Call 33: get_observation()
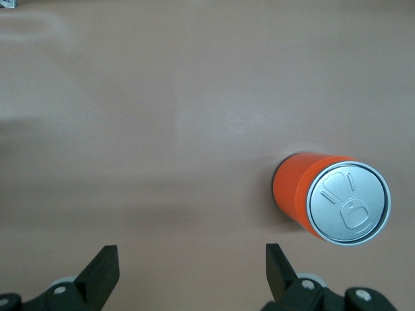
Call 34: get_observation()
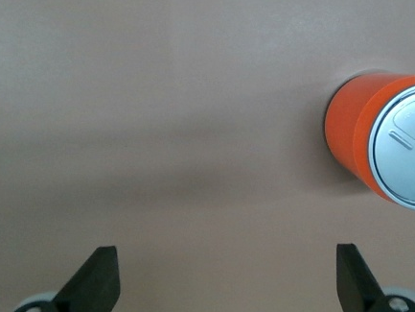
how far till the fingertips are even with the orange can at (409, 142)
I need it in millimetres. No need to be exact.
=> 293
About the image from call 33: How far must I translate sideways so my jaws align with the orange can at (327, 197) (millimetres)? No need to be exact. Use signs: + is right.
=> 238
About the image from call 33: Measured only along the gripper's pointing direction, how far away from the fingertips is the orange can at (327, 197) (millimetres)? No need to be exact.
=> 302
